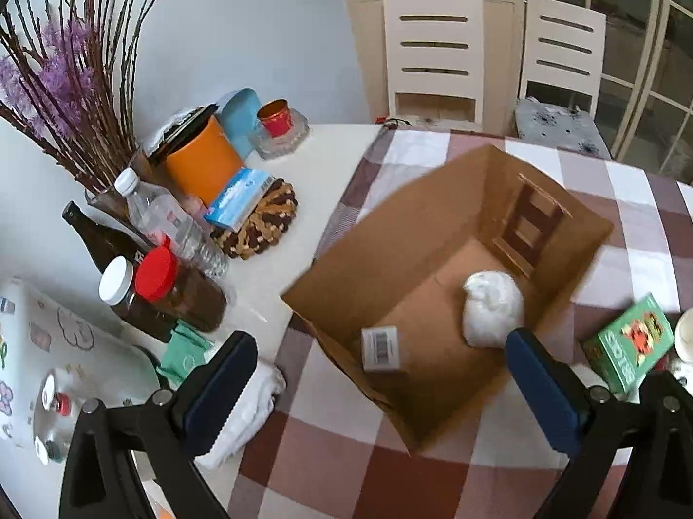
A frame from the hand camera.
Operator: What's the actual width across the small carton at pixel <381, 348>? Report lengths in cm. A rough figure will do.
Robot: 3 centimetres.
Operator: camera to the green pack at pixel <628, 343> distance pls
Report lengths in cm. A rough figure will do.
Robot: 24 centimetres.
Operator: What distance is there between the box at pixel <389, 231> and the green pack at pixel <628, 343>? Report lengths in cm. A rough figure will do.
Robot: 30 centimetres.
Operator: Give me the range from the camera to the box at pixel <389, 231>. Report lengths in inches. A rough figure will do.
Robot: 10 inches.
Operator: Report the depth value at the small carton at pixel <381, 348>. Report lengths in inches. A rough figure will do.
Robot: 10 inches.
